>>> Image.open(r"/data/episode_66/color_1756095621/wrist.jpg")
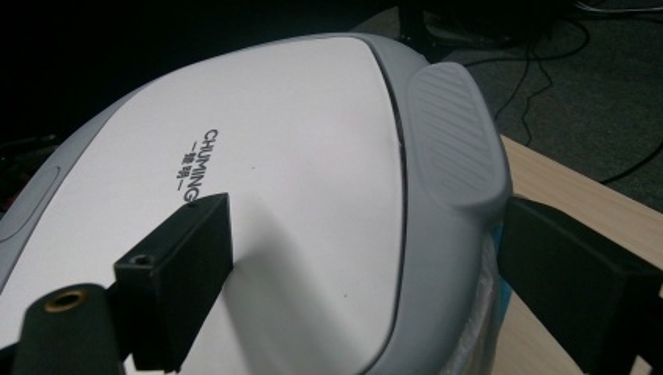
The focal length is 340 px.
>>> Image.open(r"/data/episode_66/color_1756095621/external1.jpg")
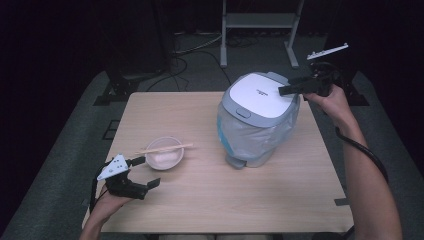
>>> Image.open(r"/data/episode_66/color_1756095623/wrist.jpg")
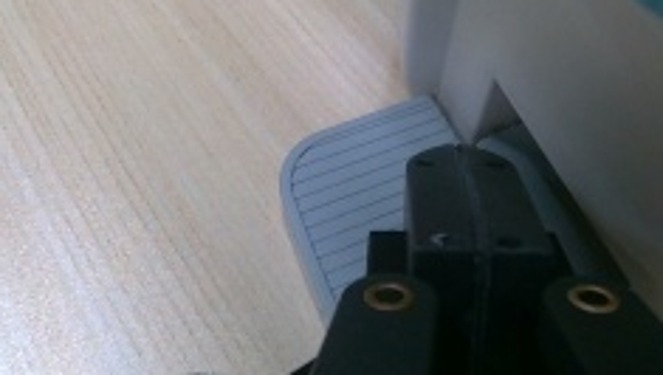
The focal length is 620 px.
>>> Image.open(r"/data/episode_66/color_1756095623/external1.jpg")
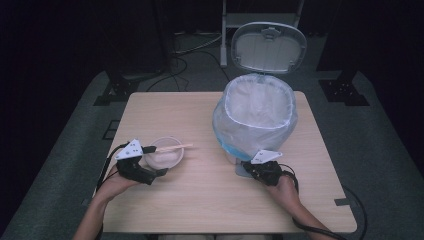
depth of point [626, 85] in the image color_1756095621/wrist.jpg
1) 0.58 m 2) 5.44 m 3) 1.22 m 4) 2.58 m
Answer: 3) 1.22 m
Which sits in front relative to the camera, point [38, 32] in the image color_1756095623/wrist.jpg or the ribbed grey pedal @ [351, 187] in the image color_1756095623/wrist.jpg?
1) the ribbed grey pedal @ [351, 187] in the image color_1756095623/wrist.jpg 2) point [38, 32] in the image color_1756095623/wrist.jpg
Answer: 1) the ribbed grey pedal @ [351, 187] in the image color_1756095623/wrist.jpg
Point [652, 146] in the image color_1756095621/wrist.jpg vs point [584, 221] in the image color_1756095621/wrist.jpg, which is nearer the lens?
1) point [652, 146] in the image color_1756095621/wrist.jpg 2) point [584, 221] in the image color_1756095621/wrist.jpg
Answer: 2) point [584, 221] in the image color_1756095621/wrist.jpg
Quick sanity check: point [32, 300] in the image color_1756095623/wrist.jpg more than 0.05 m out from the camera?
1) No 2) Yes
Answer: 2) Yes
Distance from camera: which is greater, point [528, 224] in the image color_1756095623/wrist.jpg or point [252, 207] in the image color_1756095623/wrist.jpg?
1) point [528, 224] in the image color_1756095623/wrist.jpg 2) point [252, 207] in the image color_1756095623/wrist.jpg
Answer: 2) point [252, 207] in the image color_1756095623/wrist.jpg
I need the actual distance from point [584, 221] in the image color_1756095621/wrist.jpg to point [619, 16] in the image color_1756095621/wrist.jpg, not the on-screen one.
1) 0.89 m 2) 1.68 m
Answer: 2) 1.68 m
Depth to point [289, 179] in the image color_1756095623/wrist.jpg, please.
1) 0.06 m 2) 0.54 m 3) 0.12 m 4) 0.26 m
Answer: 3) 0.12 m
